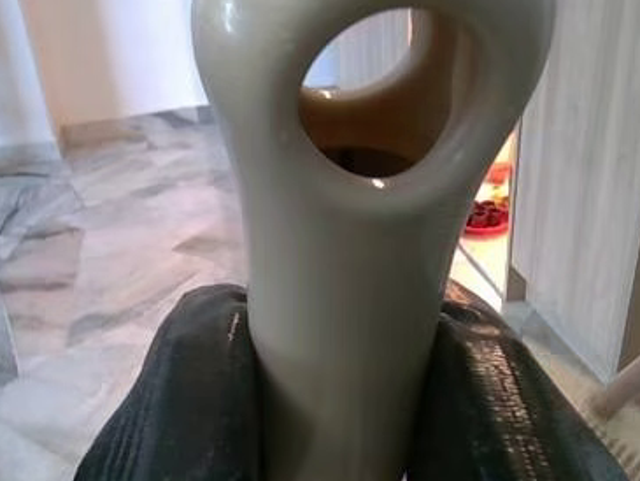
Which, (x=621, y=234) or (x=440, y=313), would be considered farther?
(x=621, y=234)

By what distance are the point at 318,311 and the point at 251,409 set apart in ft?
0.04

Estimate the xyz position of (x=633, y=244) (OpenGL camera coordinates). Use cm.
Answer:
(45.6, -0.8, -106.6)

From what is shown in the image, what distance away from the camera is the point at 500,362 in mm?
74

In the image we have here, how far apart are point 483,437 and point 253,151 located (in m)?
0.03

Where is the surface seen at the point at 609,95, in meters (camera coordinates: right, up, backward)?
(0.424, 0.211, -1.082)

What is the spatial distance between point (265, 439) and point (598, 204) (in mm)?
1157

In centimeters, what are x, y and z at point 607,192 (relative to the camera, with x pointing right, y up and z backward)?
(43.9, 7.2, -112.1)

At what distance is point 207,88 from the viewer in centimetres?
6.4

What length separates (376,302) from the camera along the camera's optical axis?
0.225 ft

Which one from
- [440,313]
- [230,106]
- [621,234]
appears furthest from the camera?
[621,234]

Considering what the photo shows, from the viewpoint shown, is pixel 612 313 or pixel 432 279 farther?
pixel 612 313

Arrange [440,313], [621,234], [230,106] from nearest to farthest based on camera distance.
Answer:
[230,106] → [440,313] → [621,234]

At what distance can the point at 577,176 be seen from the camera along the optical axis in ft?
3.93

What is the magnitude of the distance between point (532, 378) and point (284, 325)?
0.084ft

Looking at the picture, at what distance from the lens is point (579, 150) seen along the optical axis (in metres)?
1.18

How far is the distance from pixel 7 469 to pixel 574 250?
1.03 meters

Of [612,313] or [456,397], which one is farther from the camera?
[612,313]

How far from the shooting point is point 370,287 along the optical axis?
0.221ft

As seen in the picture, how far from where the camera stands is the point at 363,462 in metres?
0.08

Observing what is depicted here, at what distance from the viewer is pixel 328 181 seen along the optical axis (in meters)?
0.06

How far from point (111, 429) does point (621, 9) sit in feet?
3.61

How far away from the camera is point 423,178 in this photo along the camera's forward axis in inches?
2.55
